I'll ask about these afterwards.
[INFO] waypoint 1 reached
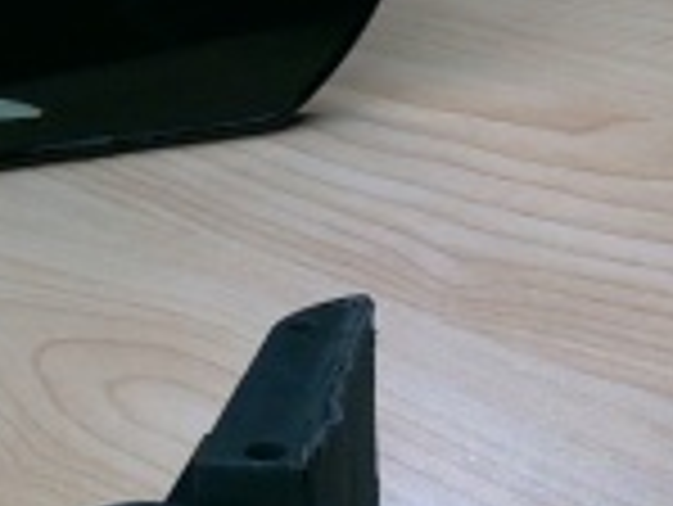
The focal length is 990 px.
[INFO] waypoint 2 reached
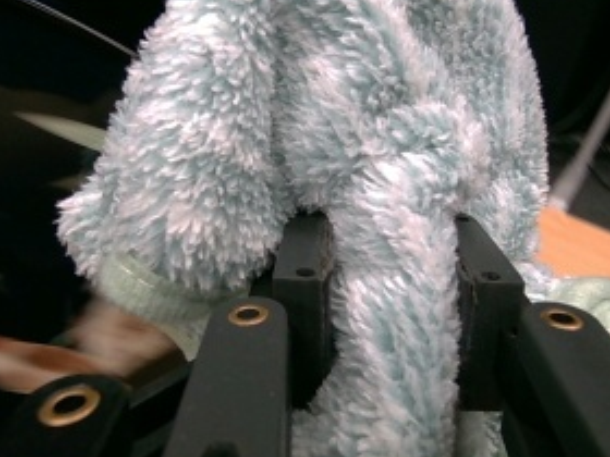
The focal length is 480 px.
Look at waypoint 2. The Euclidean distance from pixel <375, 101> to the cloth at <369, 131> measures 0.6 centimeters.
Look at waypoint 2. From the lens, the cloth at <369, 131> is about 8.9 centimeters away.
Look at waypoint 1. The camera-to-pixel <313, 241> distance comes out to 22.6 centimeters.
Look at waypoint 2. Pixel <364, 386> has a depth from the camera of 7.9 centimeters.
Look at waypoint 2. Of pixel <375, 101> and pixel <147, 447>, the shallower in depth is pixel <147, 447>.
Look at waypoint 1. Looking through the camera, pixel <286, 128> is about 26.4 centimeters away.
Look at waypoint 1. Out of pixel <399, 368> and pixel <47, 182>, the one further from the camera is pixel <47, 182>.
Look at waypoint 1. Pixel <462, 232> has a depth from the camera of 22.0 centimeters.
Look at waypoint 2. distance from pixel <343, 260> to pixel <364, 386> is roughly 2.3 centimeters
